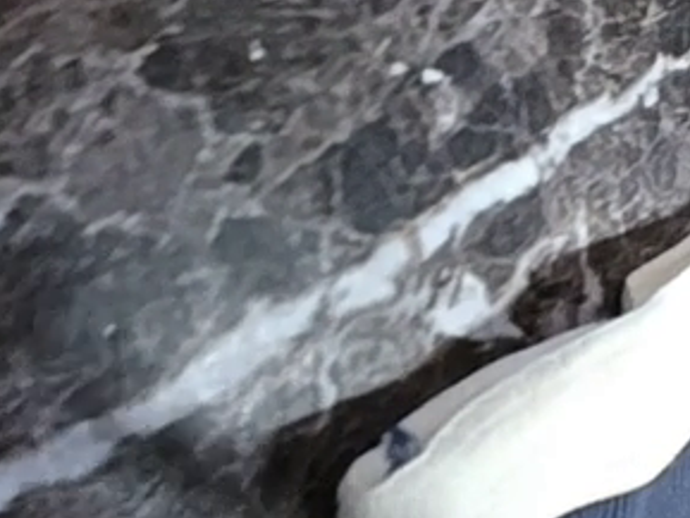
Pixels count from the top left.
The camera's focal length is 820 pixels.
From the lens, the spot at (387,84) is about 9 centimeters away.
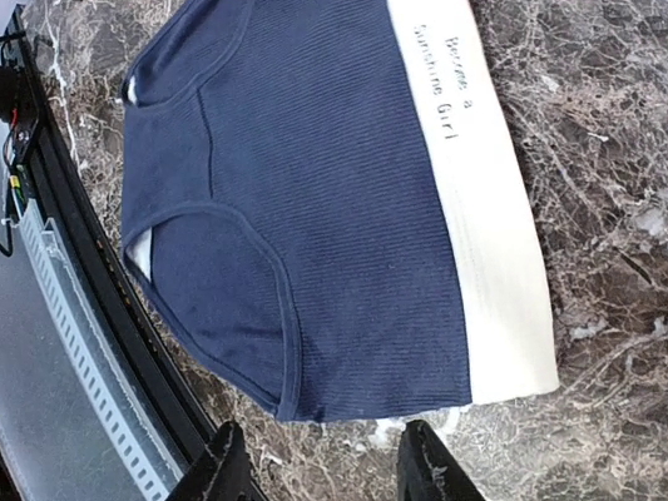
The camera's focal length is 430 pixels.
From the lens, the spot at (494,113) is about 16 centimeters away.
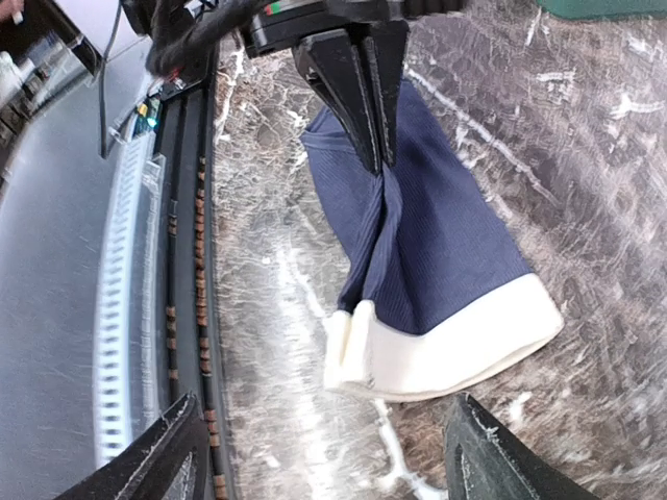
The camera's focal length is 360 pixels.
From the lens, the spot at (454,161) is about 22 centimeters away.
